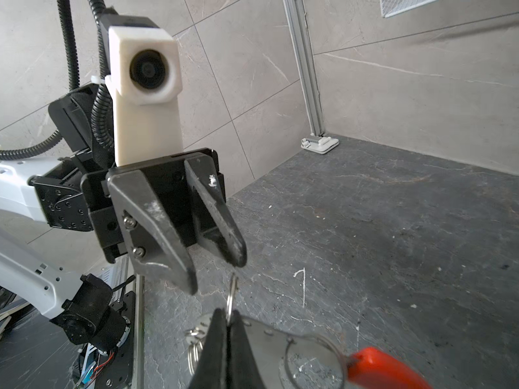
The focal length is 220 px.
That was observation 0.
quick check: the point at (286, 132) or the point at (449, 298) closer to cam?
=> point at (449, 298)
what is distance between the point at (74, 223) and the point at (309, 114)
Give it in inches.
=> 29.8
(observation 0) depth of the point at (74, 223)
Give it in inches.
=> 8.4
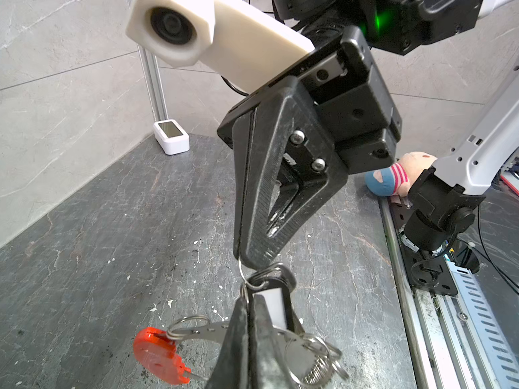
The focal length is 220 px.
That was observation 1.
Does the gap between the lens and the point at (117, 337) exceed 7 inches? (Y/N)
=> Y.
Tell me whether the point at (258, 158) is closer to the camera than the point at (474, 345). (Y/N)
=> Y.
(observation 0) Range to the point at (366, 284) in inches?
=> 14.4
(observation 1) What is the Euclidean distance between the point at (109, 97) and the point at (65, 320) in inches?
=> 20.1
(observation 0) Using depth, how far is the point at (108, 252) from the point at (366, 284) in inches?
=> 14.2
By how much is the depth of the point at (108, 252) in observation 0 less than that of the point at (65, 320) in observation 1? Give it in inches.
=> 6.9
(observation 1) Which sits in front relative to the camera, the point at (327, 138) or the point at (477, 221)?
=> point at (327, 138)
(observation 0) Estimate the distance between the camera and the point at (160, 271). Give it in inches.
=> 4.9
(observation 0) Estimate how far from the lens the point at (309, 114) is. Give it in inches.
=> 31.6
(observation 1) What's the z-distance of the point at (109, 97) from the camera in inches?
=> 23.1
